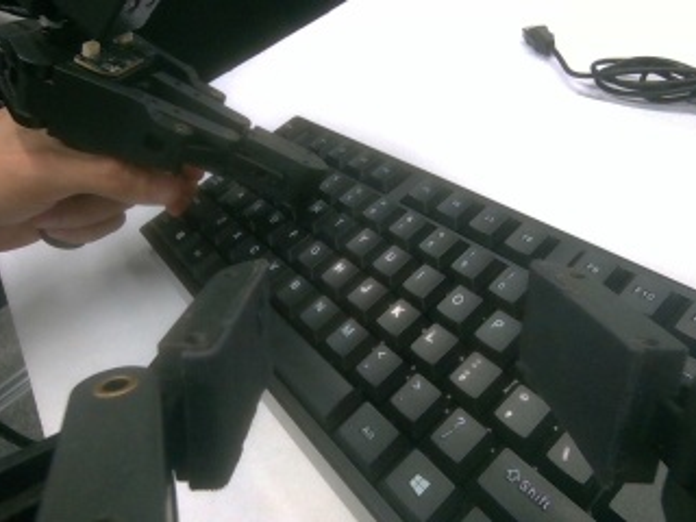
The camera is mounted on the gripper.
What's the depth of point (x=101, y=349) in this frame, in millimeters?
About 248mm
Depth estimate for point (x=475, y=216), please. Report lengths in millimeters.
About 206mm
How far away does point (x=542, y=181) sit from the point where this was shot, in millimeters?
About 243mm
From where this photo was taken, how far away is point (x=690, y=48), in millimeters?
About 284mm
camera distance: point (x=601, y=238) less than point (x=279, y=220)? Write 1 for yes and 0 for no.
1
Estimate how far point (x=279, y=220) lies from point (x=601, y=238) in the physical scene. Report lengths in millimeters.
About 153mm
